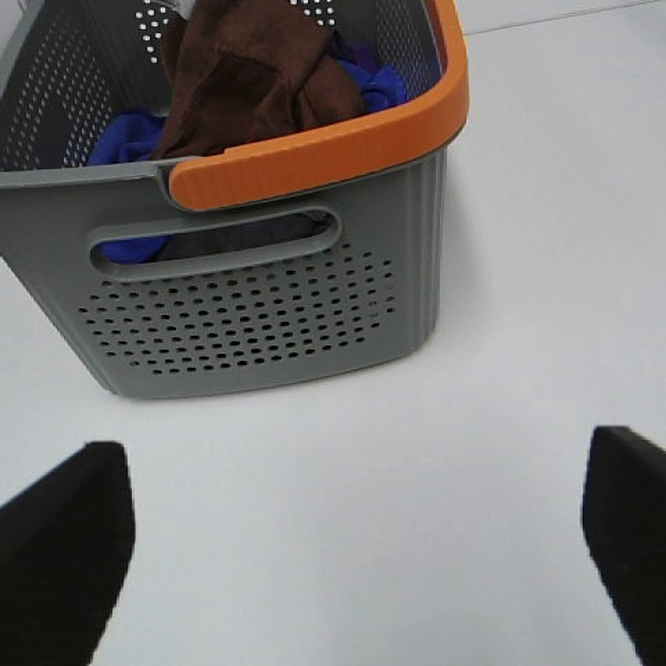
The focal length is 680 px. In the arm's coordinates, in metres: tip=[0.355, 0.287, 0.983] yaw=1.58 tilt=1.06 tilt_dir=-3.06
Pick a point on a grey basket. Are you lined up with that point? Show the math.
Grey basket: pixel (258, 312)
Spot straight below the gripper: below the picture
Offset right in the picture ~ -0.067 m
Offset up in the picture ~ 0.182 m
Picture right, in the arm's axes = (cos(yaw), sin(yaw)) = (cos(1.58), sin(1.58)) = (-0.009, 1.000)
Picture up, in the arm's axes = (-sin(yaw), cos(yaw)) = (-1.000, -0.009)
Move = offset right * picture right + offset up * picture up = -0.067 * (-0.009, 1.000) + 0.182 * (-1.000, -0.009) = (-0.181, -0.069) m
Target = tip + move = (0.355, 0.287) + (-0.181, -0.069) = (0.174, 0.218) m
Distance to move = sqrt((-0.181)**2 + (-0.069)**2) = 0.194 m
Lined up (within 0.02 m)? 0.194 >= 0.02, so no
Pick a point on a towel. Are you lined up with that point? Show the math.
Towel: pixel (250, 71)
Spot straight below the gripper: below the picture
Offset right in the picture ~ -0.085 m
Offset up in the picture ~ 0.381 m
Picture right, in the arm's axes = (cos(yaw), sin(yaw)) = (cos(1.58), sin(1.58)) = (-0.009, 1.000)
Picture up, in the arm's axes = (-sin(yaw), cos(yaw)) = (-1.000, -0.009)
Move = offset right * picture right + offset up * picture up = -0.085 * (-0.009, 1.000) + 0.381 * (-1.000, -0.009) = (-0.380, -0.088) m
Target = tip + move = (0.355, 0.287) + (-0.380, -0.088) = (-0.025, 0.199) m
Distance to move = sqrt((-0.380)**2 + (-0.088)**2) = 0.390 m
Lined up (within 0.02 m)? 0.390 >= 0.02, so no
